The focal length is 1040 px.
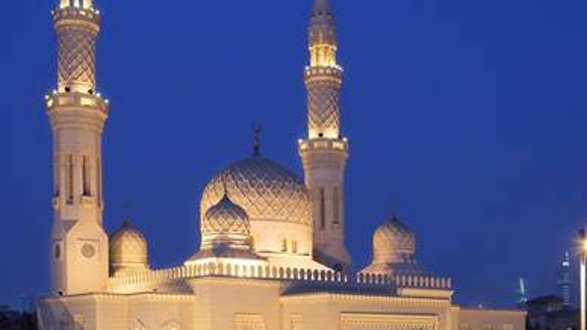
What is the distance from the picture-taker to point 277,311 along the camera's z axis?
48.4 meters

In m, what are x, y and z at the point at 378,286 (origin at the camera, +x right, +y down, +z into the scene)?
(4.26, 6.08, 51.76)

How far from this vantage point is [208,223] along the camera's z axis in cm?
4915

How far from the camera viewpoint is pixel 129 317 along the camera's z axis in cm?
4784

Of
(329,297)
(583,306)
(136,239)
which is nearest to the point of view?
(583,306)

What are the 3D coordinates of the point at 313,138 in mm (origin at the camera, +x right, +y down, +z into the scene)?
(1146, -1486, 58649)

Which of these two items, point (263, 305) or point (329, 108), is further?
point (329, 108)

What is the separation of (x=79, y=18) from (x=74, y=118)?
501 centimetres

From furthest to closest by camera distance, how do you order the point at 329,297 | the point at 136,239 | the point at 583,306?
the point at 136,239 > the point at 329,297 > the point at 583,306

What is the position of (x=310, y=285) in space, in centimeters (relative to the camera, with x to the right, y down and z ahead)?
(83, 575, 4954)

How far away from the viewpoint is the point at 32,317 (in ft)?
219

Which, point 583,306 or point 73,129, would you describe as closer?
point 583,306

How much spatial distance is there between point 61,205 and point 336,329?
1481 cm

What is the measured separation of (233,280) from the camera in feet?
154

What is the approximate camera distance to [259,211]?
52.6m

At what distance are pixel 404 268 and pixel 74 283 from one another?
696 inches

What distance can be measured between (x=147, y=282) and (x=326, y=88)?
15883 millimetres

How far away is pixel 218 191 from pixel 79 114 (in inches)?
320

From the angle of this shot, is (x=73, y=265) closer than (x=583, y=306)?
No

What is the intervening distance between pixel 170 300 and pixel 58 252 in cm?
709

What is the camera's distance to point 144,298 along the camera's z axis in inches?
1842

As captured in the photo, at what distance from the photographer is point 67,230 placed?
4997cm

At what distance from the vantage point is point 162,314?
46817mm
